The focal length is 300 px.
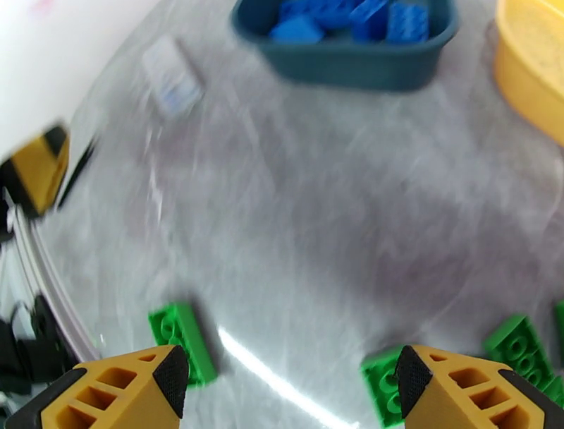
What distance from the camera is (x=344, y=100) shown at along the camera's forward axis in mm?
211

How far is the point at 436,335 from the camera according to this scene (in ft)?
0.53

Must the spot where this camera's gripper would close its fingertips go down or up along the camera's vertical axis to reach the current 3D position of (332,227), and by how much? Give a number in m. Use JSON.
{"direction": "up", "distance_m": 0.041}

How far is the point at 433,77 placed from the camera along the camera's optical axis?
19.4 centimetres

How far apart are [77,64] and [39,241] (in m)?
0.30

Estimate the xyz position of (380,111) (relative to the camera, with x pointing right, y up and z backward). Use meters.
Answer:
(0.067, 0.077, -0.201)

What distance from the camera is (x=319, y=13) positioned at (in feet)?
0.69

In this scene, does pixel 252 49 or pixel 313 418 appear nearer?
pixel 313 418

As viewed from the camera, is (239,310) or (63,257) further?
(63,257)

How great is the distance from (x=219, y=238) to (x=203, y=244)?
1.5cm

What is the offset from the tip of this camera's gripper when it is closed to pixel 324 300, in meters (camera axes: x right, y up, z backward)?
(0.021, -0.006, -0.097)

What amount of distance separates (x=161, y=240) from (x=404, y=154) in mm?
200

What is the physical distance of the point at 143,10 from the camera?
38.3cm

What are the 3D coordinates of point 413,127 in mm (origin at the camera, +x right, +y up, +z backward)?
(88, 63, -192)

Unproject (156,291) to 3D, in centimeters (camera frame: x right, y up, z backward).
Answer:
(-11.1, -6.3, -22.6)

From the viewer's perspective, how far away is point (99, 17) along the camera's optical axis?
0.33m

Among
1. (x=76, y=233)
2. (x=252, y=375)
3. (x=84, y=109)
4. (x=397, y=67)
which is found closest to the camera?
(x=397, y=67)

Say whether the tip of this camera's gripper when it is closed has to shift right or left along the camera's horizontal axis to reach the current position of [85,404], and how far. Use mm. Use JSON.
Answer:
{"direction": "left", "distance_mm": 52}

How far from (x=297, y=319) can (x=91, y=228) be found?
241 mm

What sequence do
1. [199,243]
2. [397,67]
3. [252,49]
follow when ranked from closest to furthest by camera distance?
[397,67]
[199,243]
[252,49]

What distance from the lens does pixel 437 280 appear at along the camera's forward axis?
0.551 feet

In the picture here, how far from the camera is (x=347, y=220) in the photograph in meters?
0.19

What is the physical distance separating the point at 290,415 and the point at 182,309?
0.358ft

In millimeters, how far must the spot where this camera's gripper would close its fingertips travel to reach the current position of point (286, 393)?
116

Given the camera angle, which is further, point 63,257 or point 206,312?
point 63,257

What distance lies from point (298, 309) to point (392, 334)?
0.210 feet

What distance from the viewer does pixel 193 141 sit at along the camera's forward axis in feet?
0.80
